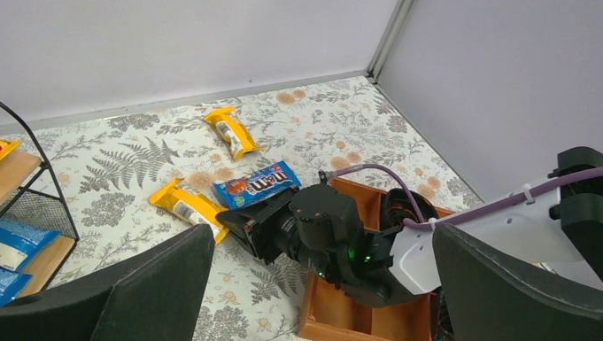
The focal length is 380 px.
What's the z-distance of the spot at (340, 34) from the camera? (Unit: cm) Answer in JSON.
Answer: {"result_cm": 86}
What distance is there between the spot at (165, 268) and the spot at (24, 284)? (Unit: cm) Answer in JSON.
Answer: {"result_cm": 46}
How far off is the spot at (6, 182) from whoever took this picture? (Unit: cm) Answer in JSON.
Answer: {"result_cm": 37}
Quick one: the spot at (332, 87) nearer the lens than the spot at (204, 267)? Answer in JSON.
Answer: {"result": false}
